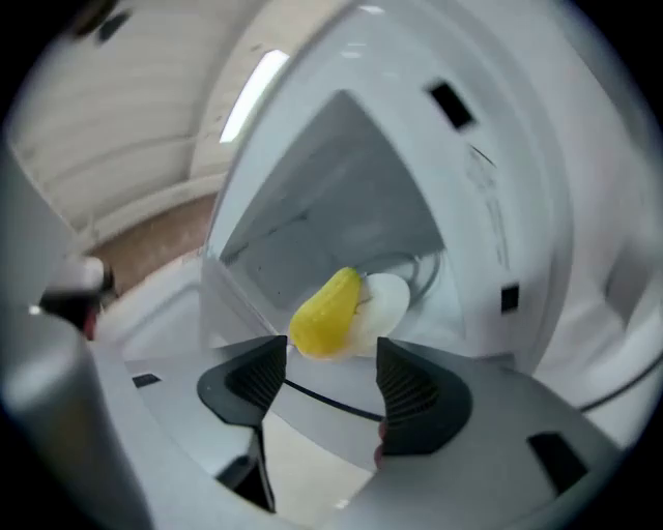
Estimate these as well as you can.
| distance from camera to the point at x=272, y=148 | 9 centimeters. |
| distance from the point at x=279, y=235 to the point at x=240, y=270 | 12 centimeters. |
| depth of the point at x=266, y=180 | 11 centimeters. |
